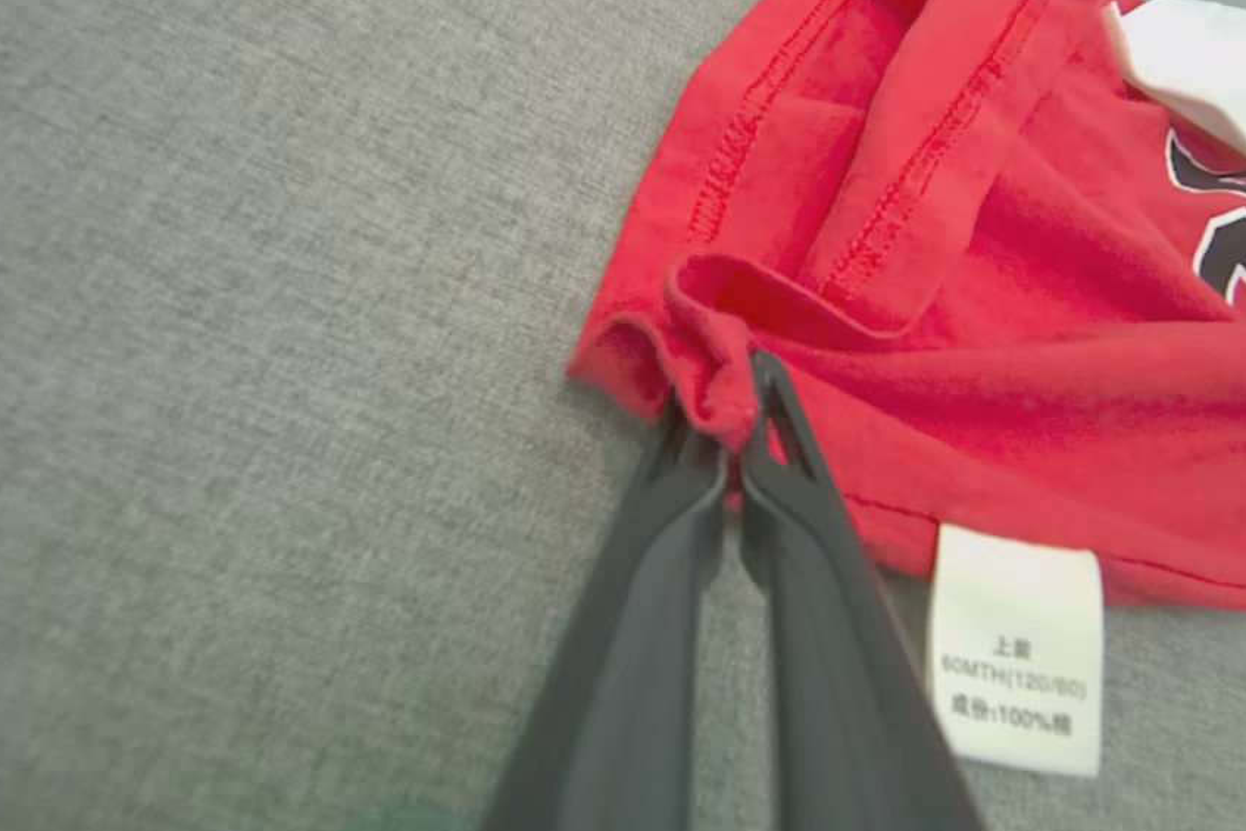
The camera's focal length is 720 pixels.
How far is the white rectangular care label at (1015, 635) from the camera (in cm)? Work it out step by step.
Actual size ≈ 3.2 cm
Endpoints: (1011, 767), (1019, 544)
Size in pixels = √((1019 − 1011)² + (767 − 544)²) = 223 px
Depth = focal length × actual size / size in pixels = 720 × 3.2 / 223 = 10.3 cm
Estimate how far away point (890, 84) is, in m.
0.15
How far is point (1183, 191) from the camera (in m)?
0.19
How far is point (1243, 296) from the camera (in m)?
0.19
